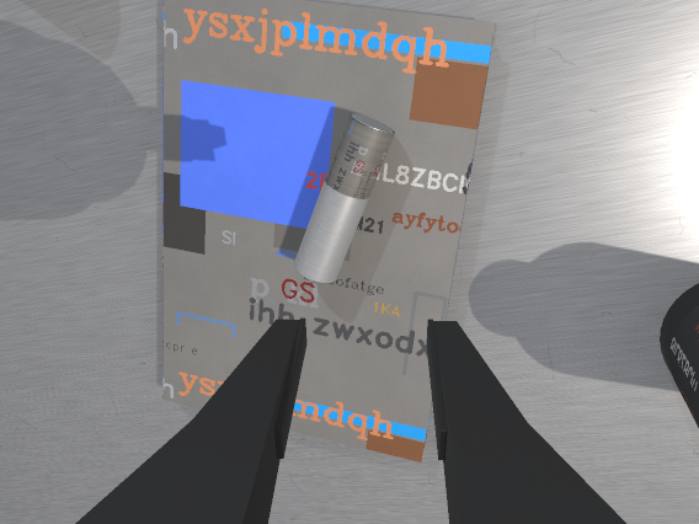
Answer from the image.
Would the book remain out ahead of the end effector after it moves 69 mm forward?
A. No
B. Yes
B
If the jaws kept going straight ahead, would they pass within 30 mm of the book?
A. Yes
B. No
B
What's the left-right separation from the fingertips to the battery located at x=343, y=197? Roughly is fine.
left: 12 mm
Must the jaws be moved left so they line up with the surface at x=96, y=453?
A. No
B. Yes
B
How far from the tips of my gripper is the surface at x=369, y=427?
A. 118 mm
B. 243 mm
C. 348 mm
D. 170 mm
D
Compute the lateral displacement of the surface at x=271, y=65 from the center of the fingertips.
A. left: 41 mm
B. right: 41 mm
A
